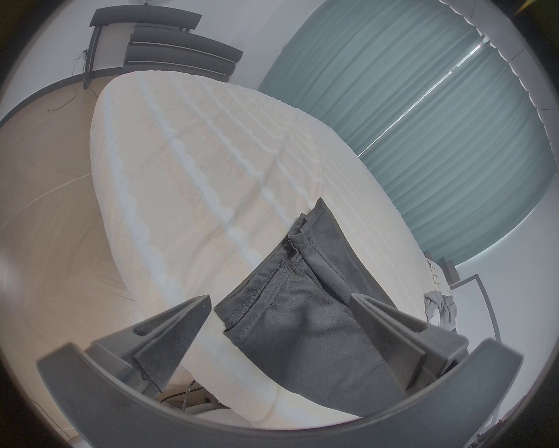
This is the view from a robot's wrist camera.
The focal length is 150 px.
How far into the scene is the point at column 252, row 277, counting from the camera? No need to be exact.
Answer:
Depth: 13 cm.
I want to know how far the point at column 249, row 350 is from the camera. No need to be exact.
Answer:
Estimated at 9 cm.
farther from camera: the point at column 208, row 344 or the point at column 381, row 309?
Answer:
The point at column 208, row 344 is further.
